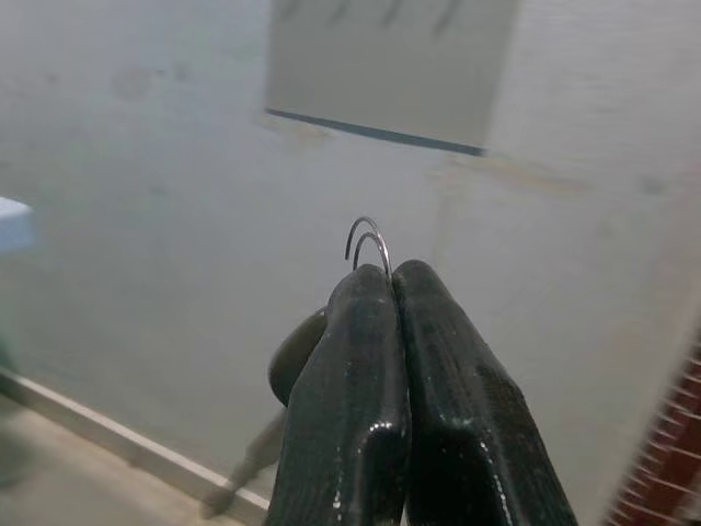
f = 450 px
please estimate depth for the point at (x=480, y=206)
Roughly is fine.
Answer: 0.53 meters
What is the depth value of the point at (x=310, y=140)? Roughly is fine.
Answer: 0.59 meters
Is the point at (x=482, y=197) set back farther from the camera than the point at (x=645, y=42)? (Y/N)
Answer: Y
How far does the camera sit from the point at (x=606, y=180)? Roughly is fine.
Answer: 0.48 meters
Find the real distance, not the image one, between the point at (x=645, y=42) and the point at (x=482, y=197). Roughly is fine.
Answer: 0.21 meters
How far back from the lens is the point at (x=525, y=77)? Roughly is fine.
Answer: 0.47 meters
The point at (x=606, y=180) and the point at (x=310, y=140): distance? Roughly is fine.
Answer: 0.36 meters
How far apart are the point at (x=525, y=77) and the point at (x=480, y=206) in real space, point to point? Roughly is fine.
Answer: 0.15 meters
